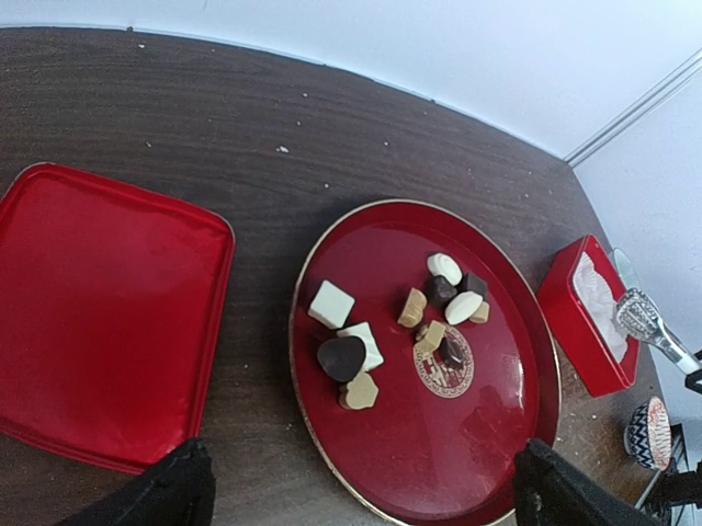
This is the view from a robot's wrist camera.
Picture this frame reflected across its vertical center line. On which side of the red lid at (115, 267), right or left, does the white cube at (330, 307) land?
left
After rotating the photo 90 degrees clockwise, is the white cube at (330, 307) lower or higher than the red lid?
lower
